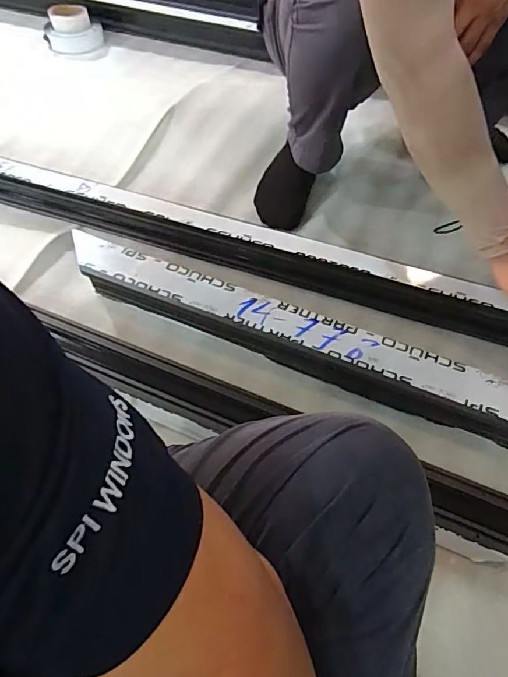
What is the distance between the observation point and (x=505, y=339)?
2.161ft

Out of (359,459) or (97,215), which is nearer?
(359,459)

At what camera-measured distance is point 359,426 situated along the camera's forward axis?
320mm

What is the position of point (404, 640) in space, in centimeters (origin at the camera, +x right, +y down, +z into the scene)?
(10.1, 20.1, 29.5)

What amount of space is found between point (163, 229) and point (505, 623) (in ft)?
2.374

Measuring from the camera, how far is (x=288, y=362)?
0.675 metres

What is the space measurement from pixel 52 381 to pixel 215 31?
129.2 centimetres

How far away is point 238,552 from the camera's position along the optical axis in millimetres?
245

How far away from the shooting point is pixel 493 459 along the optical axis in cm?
56.8

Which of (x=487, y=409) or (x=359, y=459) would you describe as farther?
(x=487, y=409)

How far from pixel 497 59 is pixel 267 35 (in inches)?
15.47

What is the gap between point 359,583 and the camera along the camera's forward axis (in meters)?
0.280

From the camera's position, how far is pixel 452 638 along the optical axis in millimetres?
452

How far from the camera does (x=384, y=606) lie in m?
0.284

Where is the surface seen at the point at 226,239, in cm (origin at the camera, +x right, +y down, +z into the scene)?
(-3.6, -15.5, 75.4)

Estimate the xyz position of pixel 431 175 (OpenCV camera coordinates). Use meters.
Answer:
(0.214, -0.193, 0.532)

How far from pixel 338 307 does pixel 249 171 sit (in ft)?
1.130

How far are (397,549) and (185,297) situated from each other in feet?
1.537

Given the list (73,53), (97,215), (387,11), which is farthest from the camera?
(73,53)

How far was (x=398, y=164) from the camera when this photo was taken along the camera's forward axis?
3.014 feet

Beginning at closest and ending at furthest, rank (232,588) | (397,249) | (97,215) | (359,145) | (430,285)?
(232,588)
(430,285)
(397,249)
(97,215)
(359,145)

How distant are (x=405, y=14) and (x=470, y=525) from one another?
548 millimetres

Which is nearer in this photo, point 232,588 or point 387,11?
point 232,588
